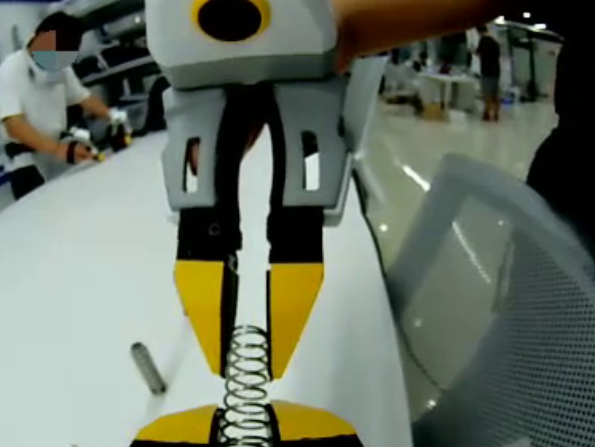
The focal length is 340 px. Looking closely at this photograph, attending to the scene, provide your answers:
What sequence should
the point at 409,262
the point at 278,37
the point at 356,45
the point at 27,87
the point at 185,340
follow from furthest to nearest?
the point at 27,87, the point at 409,262, the point at 185,340, the point at 356,45, the point at 278,37

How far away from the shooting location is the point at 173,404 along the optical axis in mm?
245

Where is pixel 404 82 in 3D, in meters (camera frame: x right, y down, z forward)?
(1.810, -2.276, 4.996)

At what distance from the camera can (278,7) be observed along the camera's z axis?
0.333ft

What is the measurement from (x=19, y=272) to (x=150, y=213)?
29.5 cm

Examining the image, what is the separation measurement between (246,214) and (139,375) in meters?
0.35

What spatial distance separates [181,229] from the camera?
0.13 metres

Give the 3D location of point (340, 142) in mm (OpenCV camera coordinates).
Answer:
(19, -33, 138)

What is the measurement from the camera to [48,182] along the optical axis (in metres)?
1.13

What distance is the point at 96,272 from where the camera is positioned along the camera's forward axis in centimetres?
45.1

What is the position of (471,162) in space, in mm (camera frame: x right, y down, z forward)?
(170, -60, 293)

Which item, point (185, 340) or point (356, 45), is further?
point (185, 340)

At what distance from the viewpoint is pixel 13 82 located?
89.7 cm

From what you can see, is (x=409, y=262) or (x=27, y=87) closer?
(x=409, y=262)

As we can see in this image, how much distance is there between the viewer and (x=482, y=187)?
10.85 inches

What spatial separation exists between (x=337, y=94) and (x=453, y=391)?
27.6cm

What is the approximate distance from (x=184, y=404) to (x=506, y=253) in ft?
1.00

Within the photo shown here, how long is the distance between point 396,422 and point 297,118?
0.23 metres

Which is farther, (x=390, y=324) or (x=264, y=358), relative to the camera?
(x=390, y=324)

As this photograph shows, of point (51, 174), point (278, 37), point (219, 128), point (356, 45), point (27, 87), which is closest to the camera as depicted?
point (278, 37)

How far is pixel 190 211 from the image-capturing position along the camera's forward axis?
0.13 metres

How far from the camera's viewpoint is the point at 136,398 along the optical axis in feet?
0.82

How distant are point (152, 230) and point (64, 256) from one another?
0.581ft
